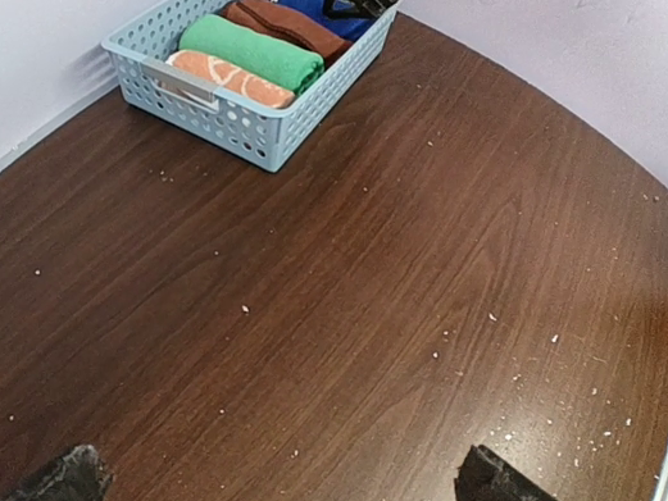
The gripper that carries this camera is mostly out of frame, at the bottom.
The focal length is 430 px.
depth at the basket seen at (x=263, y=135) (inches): 13.6
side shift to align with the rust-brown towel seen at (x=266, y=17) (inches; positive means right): -0.5
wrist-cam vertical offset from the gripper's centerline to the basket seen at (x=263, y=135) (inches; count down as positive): -1.3
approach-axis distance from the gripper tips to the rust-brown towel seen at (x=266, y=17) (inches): 16.4
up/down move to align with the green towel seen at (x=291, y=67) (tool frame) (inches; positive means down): -3.6
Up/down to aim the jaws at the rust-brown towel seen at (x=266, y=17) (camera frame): up
